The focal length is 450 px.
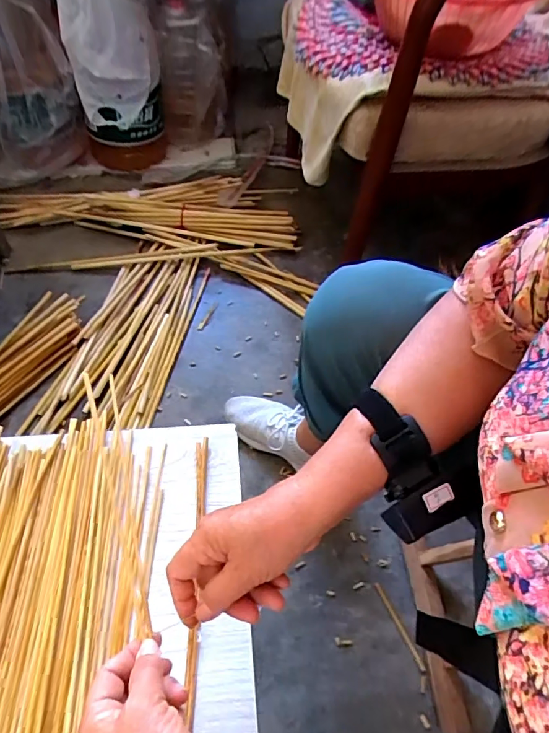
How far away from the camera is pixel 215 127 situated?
5.034ft

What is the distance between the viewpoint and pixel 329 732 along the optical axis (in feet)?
2.04

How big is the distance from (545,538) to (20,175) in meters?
1.56

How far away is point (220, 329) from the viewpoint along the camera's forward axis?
3.376 ft

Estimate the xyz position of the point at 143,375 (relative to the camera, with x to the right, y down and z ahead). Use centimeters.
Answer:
(-28.1, 2.0, 93.3)

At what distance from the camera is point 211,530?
30.9cm

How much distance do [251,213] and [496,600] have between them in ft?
3.75

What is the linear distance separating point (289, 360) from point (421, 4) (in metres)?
0.61

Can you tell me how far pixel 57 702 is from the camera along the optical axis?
36.2cm

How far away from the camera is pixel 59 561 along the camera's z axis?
42.1cm

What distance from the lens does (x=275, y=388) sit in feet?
3.09

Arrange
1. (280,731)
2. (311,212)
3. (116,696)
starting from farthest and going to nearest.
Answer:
(311,212) → (280,731) → (116,696)

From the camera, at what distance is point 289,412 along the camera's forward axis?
82.0 centimetres

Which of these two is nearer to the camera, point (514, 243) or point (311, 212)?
point (514, 243)

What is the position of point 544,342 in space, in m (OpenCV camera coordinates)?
(0.158, -0.013, 0.278)

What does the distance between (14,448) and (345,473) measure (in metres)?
0.38

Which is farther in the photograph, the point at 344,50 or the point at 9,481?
the point at 344,50

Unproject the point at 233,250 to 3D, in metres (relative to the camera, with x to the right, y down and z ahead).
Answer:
(-0.108, -0.290, 1.147)

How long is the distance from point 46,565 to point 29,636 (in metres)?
0.06

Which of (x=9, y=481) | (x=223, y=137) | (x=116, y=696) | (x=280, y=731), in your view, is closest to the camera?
(x=116, y=696)

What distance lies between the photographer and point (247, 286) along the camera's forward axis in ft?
3.66

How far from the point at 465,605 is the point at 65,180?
150.2 cm

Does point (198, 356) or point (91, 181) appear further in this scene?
point (91, 181)
